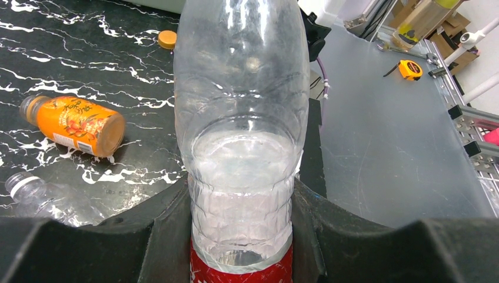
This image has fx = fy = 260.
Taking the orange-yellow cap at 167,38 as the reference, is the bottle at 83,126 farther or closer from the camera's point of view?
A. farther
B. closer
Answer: B. closer
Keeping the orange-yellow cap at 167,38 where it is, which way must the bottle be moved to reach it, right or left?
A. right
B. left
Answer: A. right
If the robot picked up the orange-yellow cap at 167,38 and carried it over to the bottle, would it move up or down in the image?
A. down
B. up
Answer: A. down
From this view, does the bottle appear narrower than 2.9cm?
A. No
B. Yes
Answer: A. No
